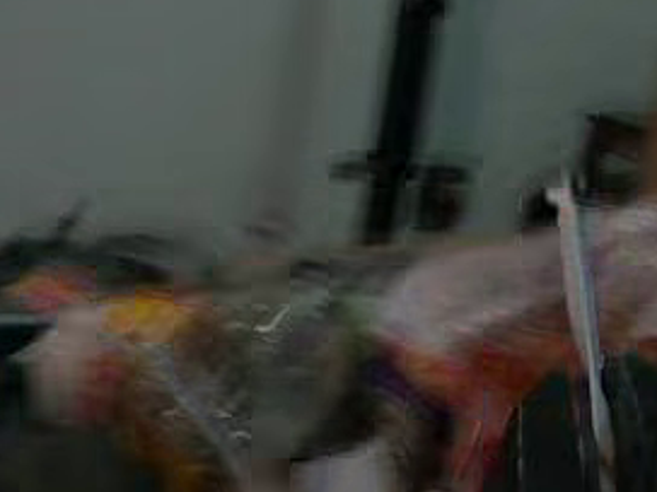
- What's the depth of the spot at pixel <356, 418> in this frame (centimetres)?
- Estimated at 38 cm.
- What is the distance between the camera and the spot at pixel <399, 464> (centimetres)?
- 36 cm from the camera.
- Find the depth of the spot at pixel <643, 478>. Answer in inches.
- The camera is 3 in from the spot at pixel <643, 478>.
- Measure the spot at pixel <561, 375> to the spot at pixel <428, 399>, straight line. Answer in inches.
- 10 in
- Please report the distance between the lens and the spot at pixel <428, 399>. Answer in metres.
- Looks like 0.34 m.
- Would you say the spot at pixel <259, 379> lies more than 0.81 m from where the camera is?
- no
